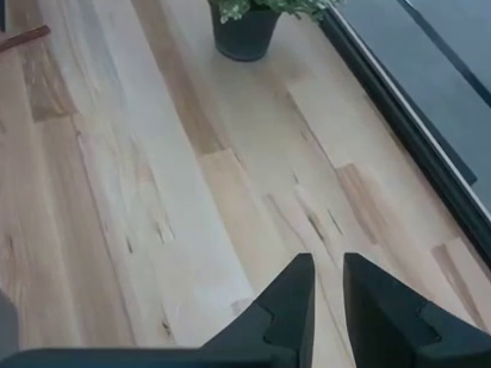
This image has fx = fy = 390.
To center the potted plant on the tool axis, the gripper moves 1.9 inches to the left and 3.8 inches up.
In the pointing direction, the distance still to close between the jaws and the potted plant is 11.4 inches.
